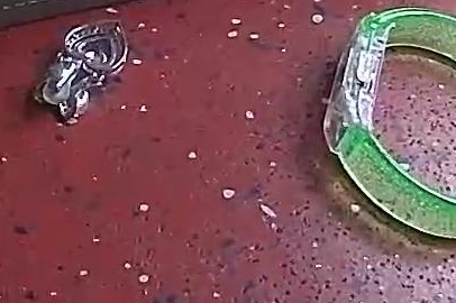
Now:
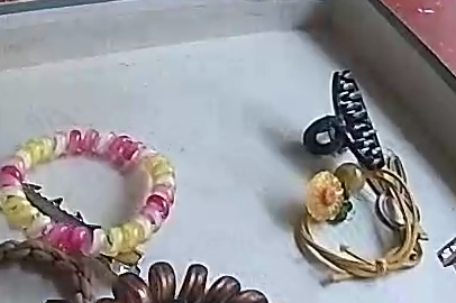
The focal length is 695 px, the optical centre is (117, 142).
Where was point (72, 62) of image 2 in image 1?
out of view
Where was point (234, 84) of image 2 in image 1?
out of view
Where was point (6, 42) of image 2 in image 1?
out of view
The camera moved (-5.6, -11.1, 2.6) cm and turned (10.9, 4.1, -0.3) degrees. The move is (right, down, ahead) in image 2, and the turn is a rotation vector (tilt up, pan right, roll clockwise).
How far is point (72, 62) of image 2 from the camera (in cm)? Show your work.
Same point in image 1: out of view, so can't triangulate
Estimated depth ≈ 31.9 cm
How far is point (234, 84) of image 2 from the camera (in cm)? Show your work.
Same point in image 1: out of view, so can't triangulate
Estimated depth ≈ 32.4 cm
